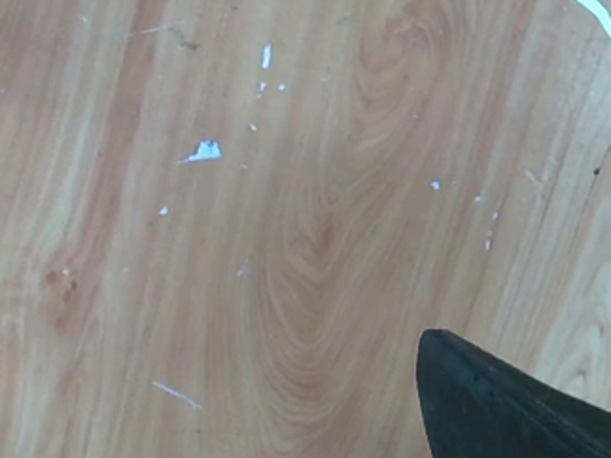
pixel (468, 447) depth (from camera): 12.5 cm.
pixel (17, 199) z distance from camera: 30.5 cm.
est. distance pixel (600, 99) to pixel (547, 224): 4.2 cm.
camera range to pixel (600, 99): 24.7 cm.
